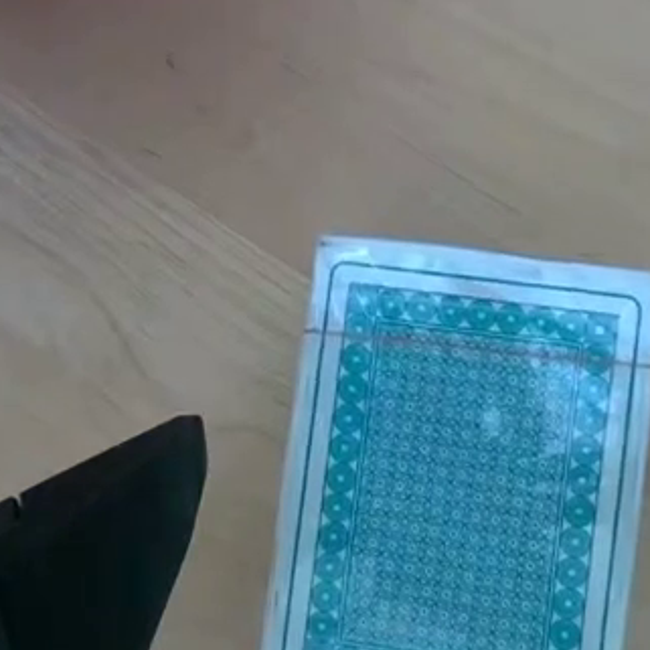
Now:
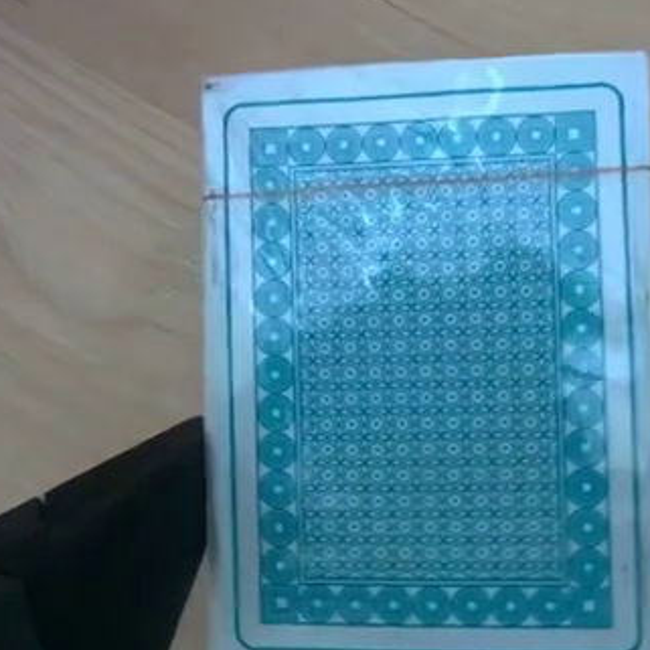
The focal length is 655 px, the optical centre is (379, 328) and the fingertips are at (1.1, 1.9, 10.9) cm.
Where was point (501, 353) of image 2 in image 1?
[518, 489]
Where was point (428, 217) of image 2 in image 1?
[478, 375]
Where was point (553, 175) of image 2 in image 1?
[579, 359]
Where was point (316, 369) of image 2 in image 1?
[373, 479]
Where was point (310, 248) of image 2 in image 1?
[383, 383]
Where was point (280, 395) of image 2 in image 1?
[342, 495]
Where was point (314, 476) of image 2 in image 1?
[359, 561]
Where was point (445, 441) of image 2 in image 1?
[465, 550]
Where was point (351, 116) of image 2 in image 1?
[430, 286]
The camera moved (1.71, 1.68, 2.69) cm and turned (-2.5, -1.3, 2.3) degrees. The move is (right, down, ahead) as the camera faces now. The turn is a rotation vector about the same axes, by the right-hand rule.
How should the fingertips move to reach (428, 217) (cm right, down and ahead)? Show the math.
In image 1: (478, 375)
Lens distortion: small
Without the rotation = (478, 375) rotated by (2.5, 1.3, -2.3) degrees = (494, 342)
Disparity in y = 342 - 217 = 125 px
Pixels from centre = 342 - 328 = 14 px
Depth = (focal length · move down - pixels from centre · move ahead) / disparity = (655 · 1.68 - 14 · 2.69) / 125 = (1100.4 - 37.66) / 125 = 1062.74 / 125 = 8.5 cm
Right of the camera = (x - centre x) · depth / focal length = (428 - 379) · 8.5 / 655 = 0.6 cm
Down from the camera = (y - centre y) · depth / focal length = (217 - 328) · 8.5 / 655 = -1.4 cm
Offset = (right, down, depth) - fingertips = (0.6, -1.4, 8.5) - (1.1, 1.9, 10.9) = (-0.5, -3.3, -2.4) cm
Between the fingers? no
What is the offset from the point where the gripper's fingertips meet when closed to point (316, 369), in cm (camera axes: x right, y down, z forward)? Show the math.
In image 1: (373, 479)
Lens distortion: small
Without the rotation = (373, 479) rotated by (2.5, 1.3, -2.3) degrees = (393, 449)
Disparity in y = 449 - 369 = 80 px
Pixels from centre = 449 - 328 = 121 px
Depth = (focal length · move down - pixels from centre · move ahead) / disparity = (655 · 1.68 - 121 · 2.69) / 80 = (1100.4 - 325.49) / 80 = 774.91 / 80 = 9.7 cm
Right of the camera = (x - centre x) · depth / focal length = (316 - 379) · 9.7 / 655 = -0.9 cm
Down from the camera = (y - centre y) · depth / focal length = (369 - 328) · 9.7 / 655 = 0.6 cm
Offset = (right, down, depth) - fingertips = (-0.9, 0.6, 9.7) - (1.1, 1.9, 10.9) = (-2.0, -1.3, -1.2) cm
Between the fingers? maybe
